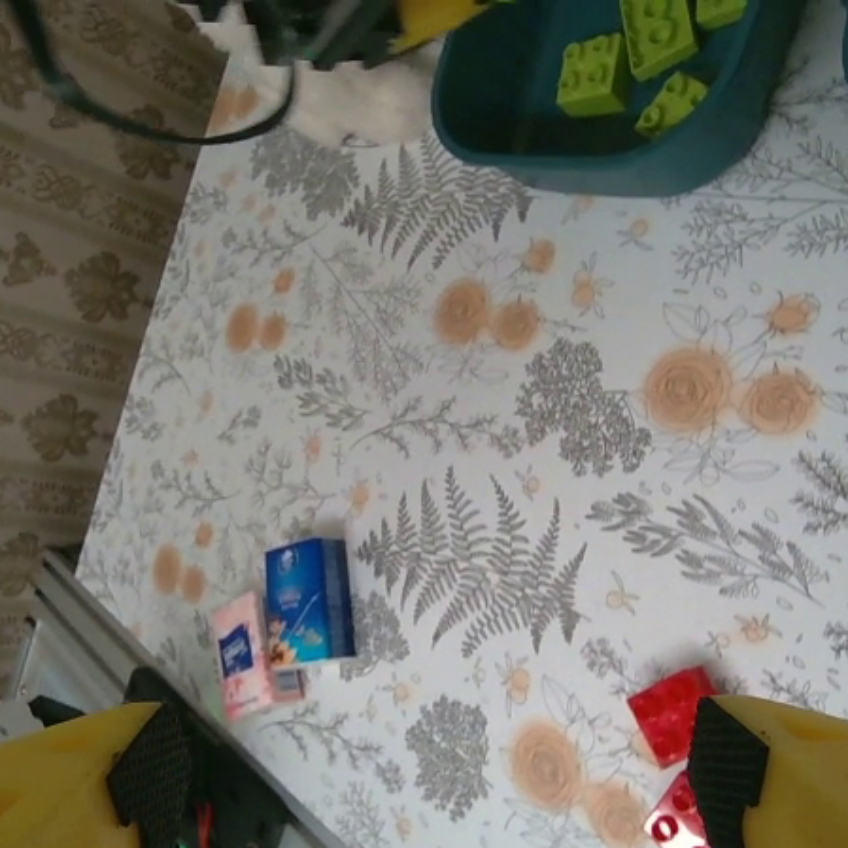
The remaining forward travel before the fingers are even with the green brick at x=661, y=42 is 34cm.
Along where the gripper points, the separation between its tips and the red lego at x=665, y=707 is 16cm.
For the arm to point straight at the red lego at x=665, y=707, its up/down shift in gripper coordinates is 16cm down.
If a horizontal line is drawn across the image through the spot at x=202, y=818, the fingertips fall above it.
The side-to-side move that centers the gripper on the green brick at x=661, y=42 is 11cm right.
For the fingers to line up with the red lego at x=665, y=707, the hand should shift 10cm right.
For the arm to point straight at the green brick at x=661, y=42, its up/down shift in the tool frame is 10cm up.
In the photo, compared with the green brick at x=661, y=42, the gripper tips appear lower.
